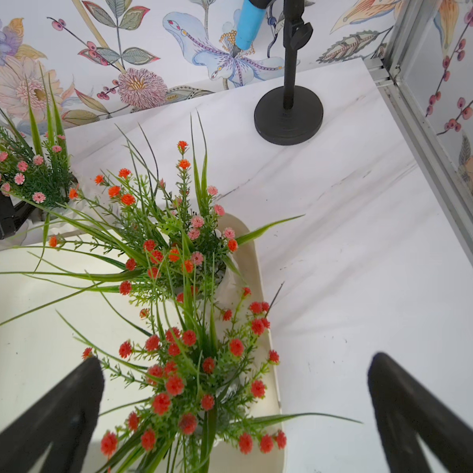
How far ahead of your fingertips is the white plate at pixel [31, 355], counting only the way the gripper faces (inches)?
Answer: 6.9 in
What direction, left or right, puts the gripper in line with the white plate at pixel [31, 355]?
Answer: left
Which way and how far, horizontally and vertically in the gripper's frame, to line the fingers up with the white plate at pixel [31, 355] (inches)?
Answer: 10.4 in left and 8.2 in down
